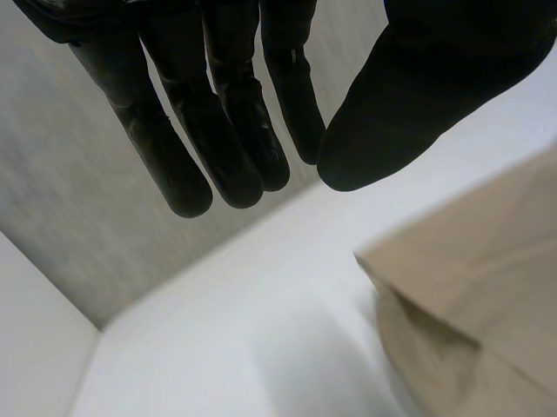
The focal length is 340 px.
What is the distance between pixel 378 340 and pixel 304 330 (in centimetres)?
9.4

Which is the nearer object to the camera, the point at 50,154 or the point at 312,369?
the point at 312,369

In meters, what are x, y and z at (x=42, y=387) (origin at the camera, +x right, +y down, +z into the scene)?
(-0.358, 0.266, 0.512)

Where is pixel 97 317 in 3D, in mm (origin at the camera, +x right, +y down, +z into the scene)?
(-396, 232, 740)

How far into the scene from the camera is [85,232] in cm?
69.5

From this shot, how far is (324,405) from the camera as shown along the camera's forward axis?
12.07 inches

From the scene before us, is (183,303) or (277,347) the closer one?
(277,347)

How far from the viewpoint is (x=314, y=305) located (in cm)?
43.0

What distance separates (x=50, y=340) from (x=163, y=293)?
0.689 ft

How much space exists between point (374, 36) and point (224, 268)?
0.602 meters

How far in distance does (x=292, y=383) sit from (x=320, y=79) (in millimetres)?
620

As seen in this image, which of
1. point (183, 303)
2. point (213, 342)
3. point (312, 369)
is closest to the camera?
point (312, 369)

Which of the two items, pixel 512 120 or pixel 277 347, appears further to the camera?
pixel 512 120

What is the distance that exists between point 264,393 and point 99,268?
1.713ft

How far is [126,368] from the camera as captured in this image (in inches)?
21.19

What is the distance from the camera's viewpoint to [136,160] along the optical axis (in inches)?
27.04

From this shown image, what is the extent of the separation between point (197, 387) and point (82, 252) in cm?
44.2

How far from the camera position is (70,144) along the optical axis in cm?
64.9

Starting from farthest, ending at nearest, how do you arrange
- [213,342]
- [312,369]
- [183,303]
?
[183,303], [213,342], [312,369]

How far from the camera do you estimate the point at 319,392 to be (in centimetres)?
32.0

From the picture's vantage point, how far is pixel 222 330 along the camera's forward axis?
0.487 metres

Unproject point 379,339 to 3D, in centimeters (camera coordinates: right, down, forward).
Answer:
(9.9, 12.7, 33.6)

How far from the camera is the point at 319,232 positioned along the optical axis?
589 mm
